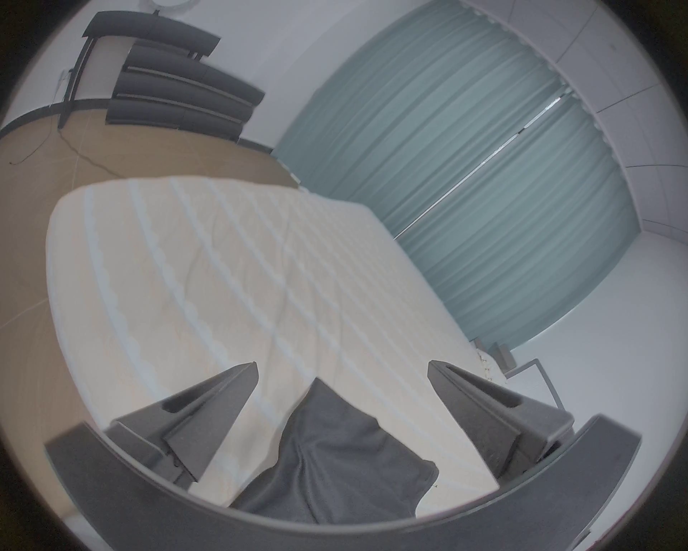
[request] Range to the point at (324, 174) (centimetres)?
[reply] about 166.9cm
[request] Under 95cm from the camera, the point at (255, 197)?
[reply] yep
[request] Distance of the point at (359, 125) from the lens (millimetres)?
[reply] about 1399mm
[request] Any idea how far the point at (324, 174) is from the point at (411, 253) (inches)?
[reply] about 43.8in
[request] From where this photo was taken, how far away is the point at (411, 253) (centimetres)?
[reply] about 159.0cm
